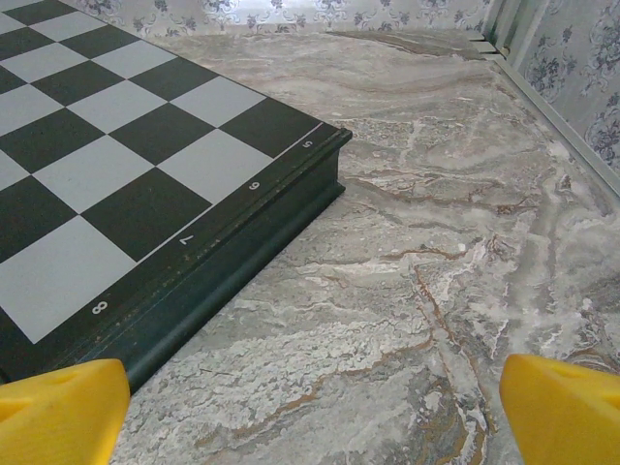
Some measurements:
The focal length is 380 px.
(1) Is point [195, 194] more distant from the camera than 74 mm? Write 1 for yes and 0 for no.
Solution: 1
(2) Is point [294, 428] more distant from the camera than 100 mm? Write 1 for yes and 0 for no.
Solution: 1
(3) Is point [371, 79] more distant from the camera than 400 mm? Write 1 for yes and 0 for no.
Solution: 0
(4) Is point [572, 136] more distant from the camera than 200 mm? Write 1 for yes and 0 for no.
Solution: 1
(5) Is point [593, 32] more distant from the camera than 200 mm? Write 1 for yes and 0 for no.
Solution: 1
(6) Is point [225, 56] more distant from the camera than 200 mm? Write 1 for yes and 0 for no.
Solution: 1
